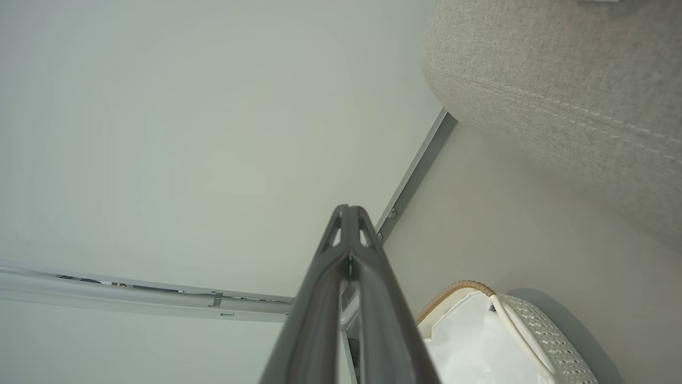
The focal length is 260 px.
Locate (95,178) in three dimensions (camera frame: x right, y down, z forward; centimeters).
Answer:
(-55.6, -3.1, 57.2)

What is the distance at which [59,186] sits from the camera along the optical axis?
563 millimetres

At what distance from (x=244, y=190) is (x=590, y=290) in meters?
0.699

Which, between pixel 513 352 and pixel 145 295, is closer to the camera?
pixel 513 352

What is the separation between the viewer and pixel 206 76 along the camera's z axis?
523mm

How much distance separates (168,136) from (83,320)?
483 mm

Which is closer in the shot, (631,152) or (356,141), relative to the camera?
(631,152)

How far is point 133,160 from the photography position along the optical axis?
57.0 centimetres

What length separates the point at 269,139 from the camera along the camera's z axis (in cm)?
61.7

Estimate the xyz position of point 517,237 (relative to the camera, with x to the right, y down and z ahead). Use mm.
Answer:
(334, 86, 485)

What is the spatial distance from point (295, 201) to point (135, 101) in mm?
415

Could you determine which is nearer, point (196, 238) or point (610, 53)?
point (610, 53)

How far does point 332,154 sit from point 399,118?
0.190 metres

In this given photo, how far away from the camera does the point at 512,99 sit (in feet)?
0.657

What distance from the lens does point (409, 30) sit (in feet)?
1.811

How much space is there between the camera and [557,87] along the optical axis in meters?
0.161

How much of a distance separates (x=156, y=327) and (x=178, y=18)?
70.4cm

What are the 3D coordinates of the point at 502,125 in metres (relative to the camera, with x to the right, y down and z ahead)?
(0.145, -0.060, 0.230)

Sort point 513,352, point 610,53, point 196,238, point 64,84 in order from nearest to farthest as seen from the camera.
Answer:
point 610,53 < point 513,352 < point 64,84 < point 196,238

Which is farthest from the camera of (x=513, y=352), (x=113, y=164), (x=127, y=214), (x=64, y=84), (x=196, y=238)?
(x=196, y=238)

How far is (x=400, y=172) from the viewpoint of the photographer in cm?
73.5

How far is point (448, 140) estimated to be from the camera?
2.364 ft

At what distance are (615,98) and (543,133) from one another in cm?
5.6
